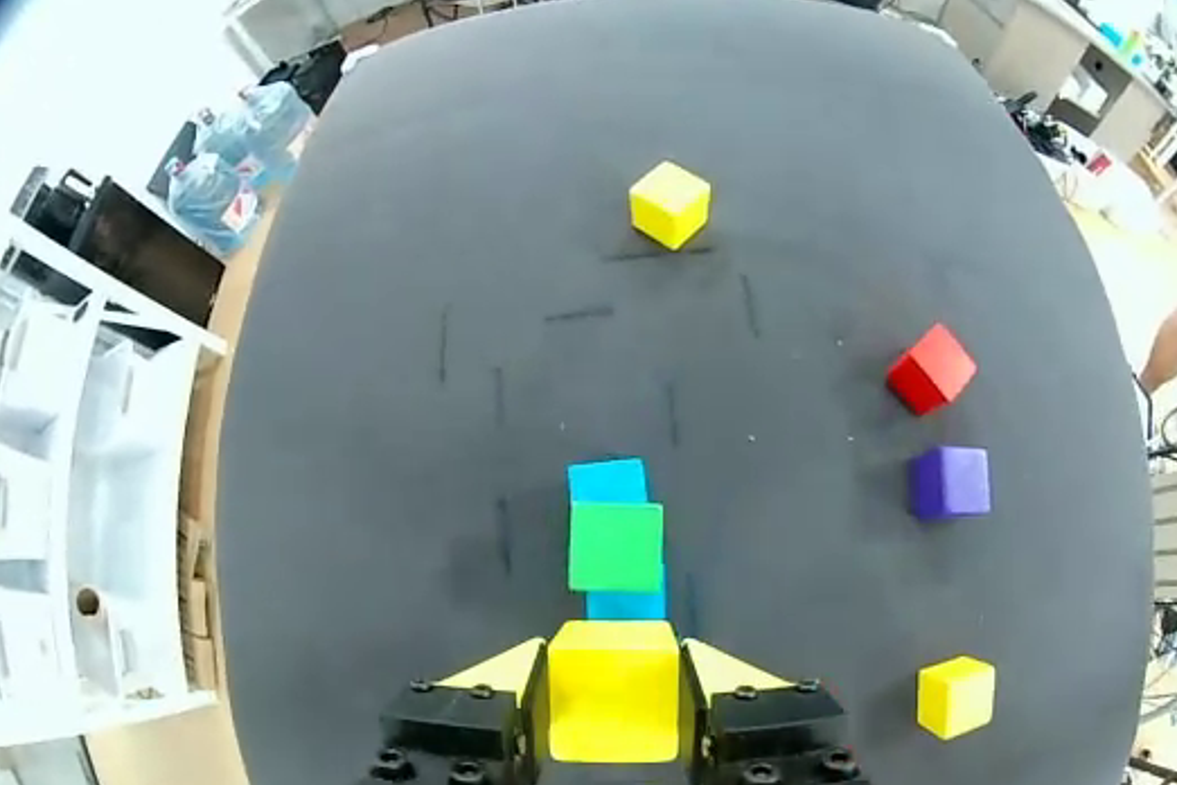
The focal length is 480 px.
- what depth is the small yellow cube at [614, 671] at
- 101 millimeters
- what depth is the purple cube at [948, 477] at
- 174 millimeters
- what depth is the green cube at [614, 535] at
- 155 millimeters
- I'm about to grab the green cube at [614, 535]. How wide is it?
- 30 millimeters
